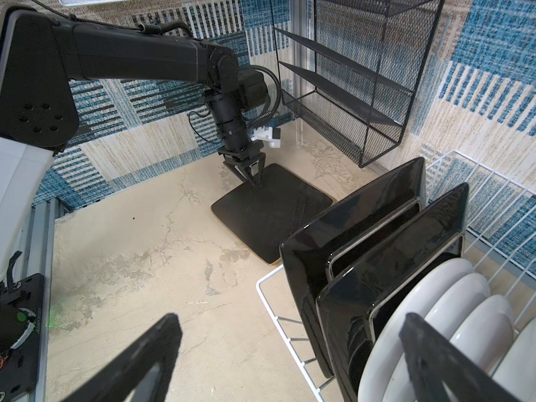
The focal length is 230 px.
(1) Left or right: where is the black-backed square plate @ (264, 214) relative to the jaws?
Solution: Left.
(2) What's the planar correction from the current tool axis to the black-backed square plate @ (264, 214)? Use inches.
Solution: 2.5 inches left; 6.4 inches down.
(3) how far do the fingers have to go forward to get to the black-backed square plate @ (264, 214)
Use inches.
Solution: Around 14.7 inches.
